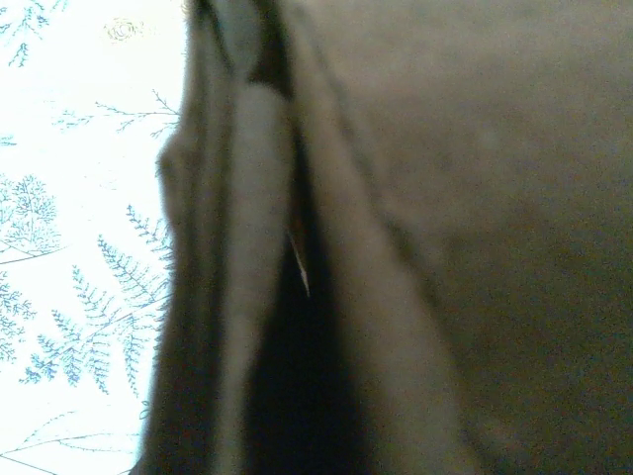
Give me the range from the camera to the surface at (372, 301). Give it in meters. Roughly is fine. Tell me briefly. In this image, the depth of the surface at (372, 301) is roughly 0.17 m.
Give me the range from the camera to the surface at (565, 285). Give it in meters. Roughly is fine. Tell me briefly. Relative to the camera, the surface at (565, 285) sits at a depth of 0.17 m.
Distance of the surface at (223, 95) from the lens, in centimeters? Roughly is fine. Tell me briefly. The camera is separated from the surface at (223, 95) by 21 cm.
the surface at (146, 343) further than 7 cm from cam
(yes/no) Yes
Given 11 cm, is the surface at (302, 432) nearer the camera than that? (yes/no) No
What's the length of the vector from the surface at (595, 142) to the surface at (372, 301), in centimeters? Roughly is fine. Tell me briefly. distance from the surface at (595, 142) to the surface at (372, 301) is roughly 14 cm
